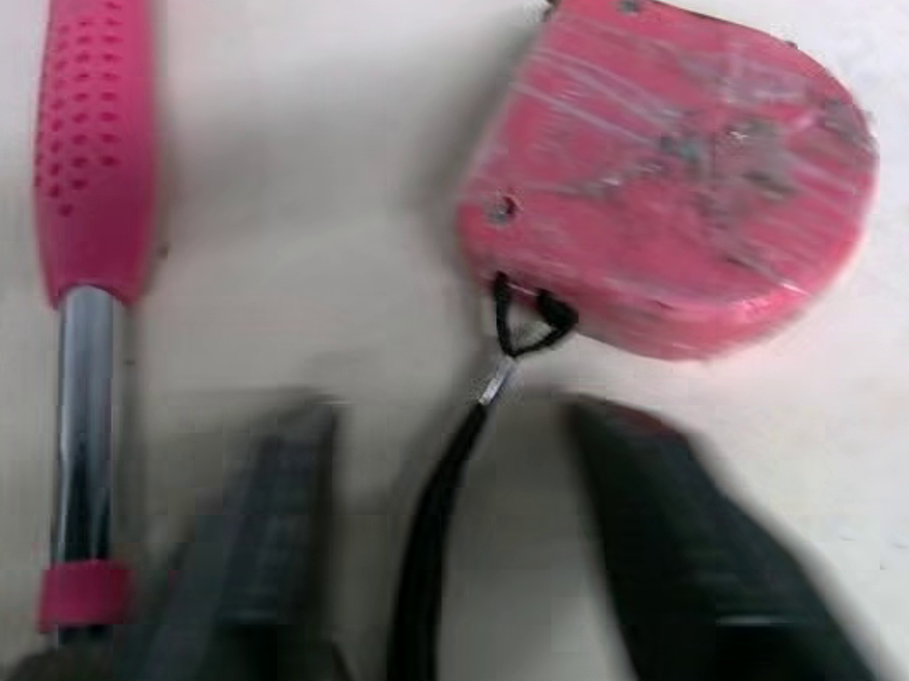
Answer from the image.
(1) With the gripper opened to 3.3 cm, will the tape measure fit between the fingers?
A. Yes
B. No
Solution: B. No
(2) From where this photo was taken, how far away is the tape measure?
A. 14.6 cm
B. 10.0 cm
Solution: B. 10.0 cm
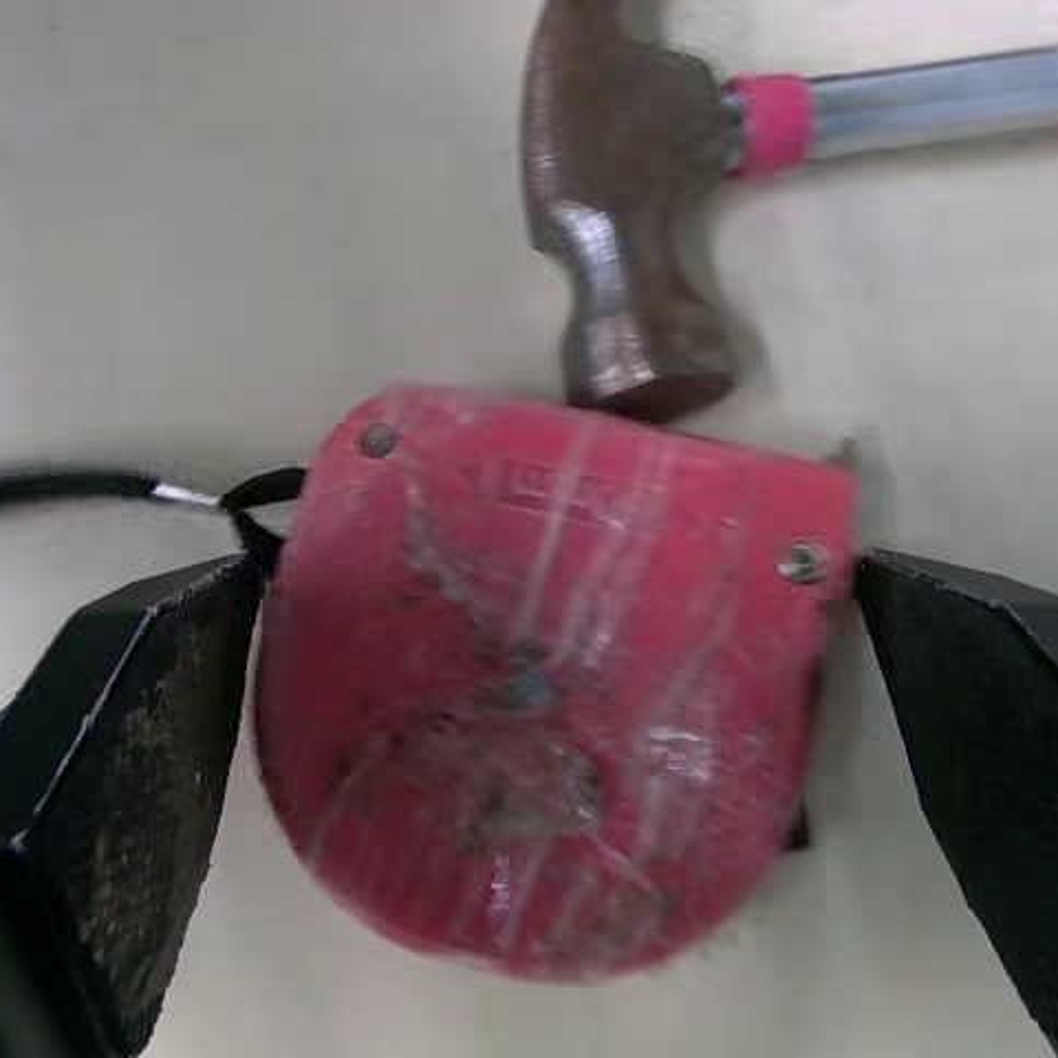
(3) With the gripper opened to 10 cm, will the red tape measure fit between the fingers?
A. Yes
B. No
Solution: A. Yes
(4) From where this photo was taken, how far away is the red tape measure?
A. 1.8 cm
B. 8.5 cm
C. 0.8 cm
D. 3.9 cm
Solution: B. 8.5 cm
